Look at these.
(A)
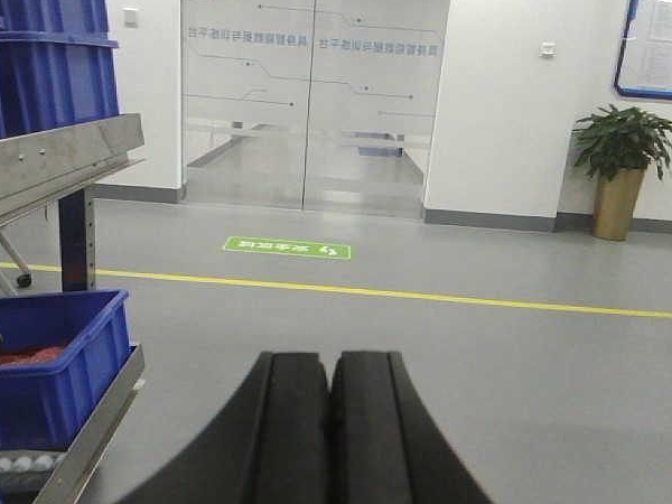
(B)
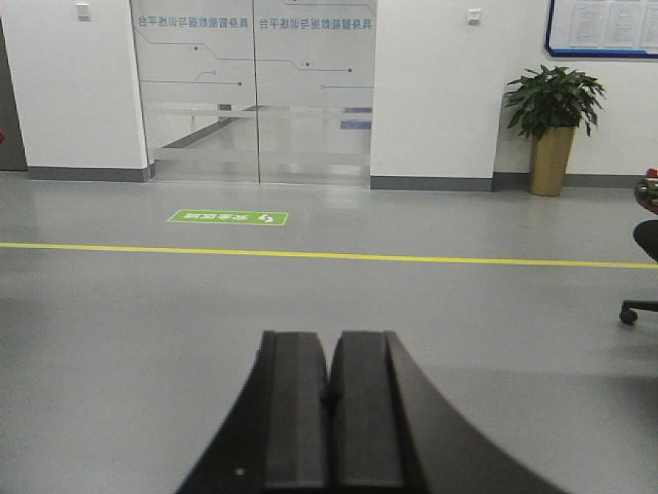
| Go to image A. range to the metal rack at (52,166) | 0.81 meters |
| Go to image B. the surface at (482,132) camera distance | 3.92 meters |
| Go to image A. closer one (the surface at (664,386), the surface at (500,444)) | The surface at (500,444) |
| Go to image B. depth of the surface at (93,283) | 2.37 meters |
